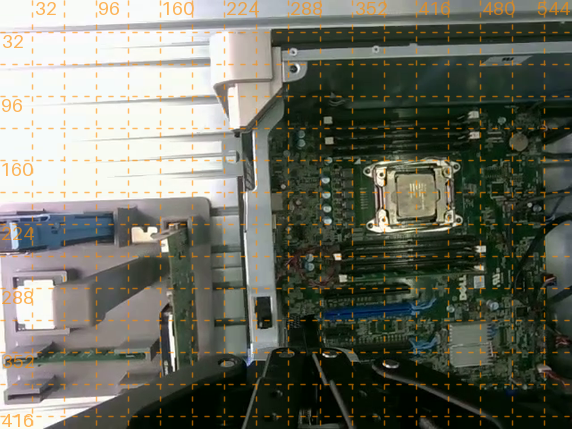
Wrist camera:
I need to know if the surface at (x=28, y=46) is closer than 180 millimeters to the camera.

nope

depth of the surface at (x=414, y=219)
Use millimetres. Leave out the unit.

364

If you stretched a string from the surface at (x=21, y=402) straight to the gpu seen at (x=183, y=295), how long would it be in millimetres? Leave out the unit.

205

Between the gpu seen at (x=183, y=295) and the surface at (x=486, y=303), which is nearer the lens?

gpu seen at (x=183, y=295)

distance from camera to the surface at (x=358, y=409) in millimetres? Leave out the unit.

78

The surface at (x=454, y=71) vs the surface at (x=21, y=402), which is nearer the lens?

surface at (x=454, y=71)

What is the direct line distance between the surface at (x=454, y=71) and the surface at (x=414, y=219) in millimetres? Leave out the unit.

150

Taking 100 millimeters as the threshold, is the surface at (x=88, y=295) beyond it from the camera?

yep

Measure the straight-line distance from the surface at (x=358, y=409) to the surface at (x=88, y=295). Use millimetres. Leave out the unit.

213

